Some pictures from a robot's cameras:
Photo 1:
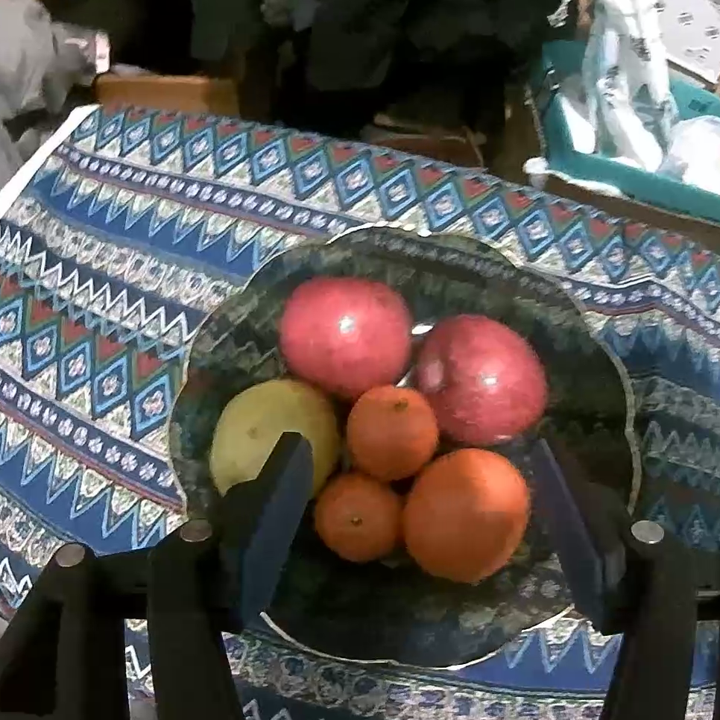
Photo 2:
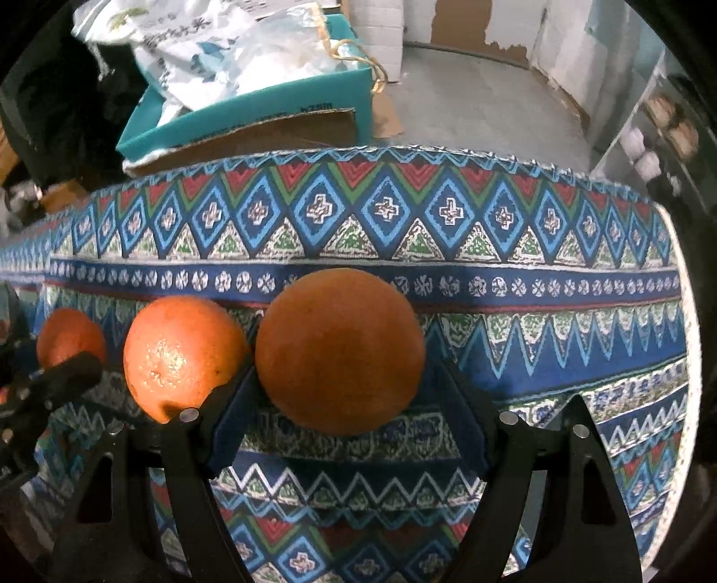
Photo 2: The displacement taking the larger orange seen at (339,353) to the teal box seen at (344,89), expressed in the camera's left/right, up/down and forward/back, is 0.000 m right, 0.250 m up and 0.171 m forward.
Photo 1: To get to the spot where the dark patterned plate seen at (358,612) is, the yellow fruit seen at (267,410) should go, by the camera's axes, 0.038 m right, 0.111 m down and 0.002 m forward.
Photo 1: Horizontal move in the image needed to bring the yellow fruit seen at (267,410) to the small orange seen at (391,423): right.
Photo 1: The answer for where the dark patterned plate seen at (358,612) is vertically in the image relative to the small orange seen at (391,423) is down.
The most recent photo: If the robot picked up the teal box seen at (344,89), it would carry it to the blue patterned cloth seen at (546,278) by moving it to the right in the frame.
